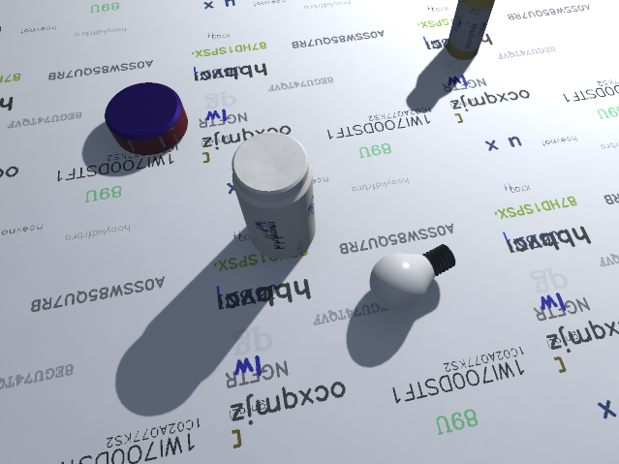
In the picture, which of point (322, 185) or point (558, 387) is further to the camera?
point (322, 185)

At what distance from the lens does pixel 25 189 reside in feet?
1.869

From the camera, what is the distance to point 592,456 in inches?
16.34

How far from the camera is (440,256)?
468mm

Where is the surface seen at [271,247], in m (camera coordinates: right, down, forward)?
(-0.036, 0.015, 0.489)

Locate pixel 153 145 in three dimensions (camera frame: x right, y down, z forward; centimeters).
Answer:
(-17.3, -9.6, 56.8)

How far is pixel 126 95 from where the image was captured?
1.911ft

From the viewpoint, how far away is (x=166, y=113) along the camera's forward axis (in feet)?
1.863

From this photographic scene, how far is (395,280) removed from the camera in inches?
17.46

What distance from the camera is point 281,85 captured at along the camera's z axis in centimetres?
63.0

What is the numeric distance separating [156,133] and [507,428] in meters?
0.466

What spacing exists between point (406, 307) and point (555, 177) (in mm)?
255

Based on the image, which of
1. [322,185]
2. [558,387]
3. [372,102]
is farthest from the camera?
[372,102]

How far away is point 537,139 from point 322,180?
0.877 feet

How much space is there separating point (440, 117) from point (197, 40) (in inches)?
13.33

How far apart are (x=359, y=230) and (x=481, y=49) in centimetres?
32.5

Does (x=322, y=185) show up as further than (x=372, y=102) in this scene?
No

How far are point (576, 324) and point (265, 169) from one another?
0.339 meters

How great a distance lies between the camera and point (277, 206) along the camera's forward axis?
1.379 ft

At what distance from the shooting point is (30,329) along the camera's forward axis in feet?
1.620

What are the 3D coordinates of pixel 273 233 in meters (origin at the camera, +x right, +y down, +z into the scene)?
(-0.033, 0.002, 0.462)

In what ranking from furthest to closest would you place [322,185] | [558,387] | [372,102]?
1. [372,102]
2. [322,185]
3. [558,387]
